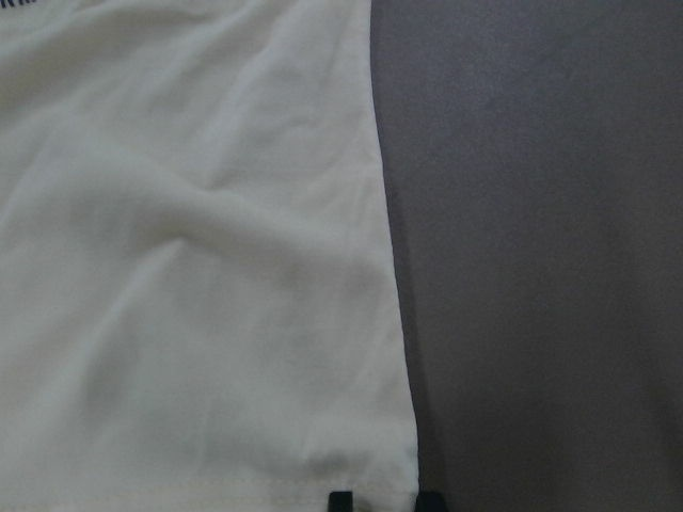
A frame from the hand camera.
- Compute the norm of the vector from the point at (529, 341) to the point at (301, 305). Use cm.
- Approximately 7.9 cm.
- Give an estimate of the distance between the point at (272, 49) and the point at (352, 482). Use cm.
- Approximately 16.4 cm.
- camera to the point at (359, 370) distance pls
Use cm.
- Approximately 16.6 cm.
- Report the point-to-point distance between the point at (359, 370) and the point at (131, 200). Use cm.
- Approximately 10.5 cm.
